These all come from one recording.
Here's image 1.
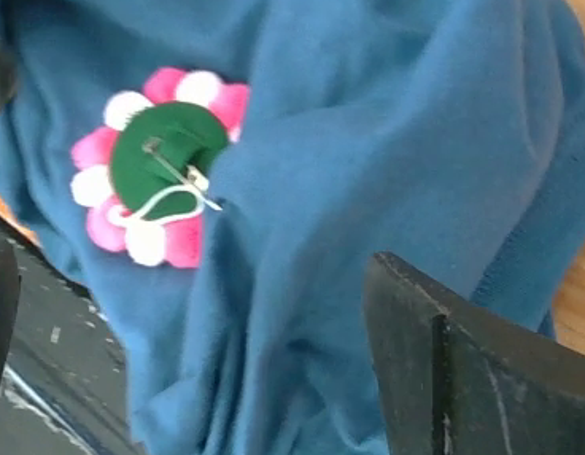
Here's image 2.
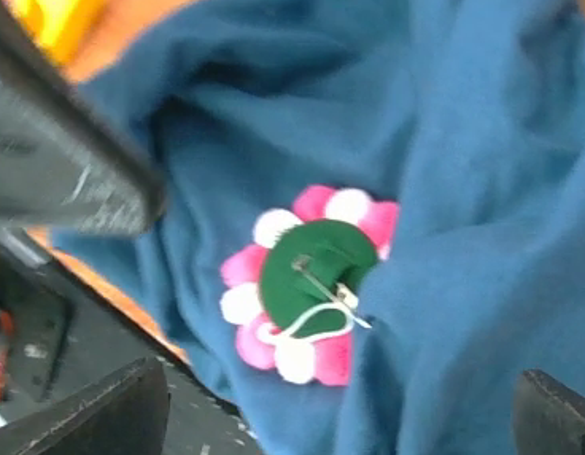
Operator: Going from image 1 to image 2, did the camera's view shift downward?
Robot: no
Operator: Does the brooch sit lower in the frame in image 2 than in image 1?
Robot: yes
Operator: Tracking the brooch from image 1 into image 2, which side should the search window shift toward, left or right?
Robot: right
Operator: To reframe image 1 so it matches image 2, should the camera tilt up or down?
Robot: up
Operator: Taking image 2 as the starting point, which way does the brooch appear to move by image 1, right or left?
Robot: left
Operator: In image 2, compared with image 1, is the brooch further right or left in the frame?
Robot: right
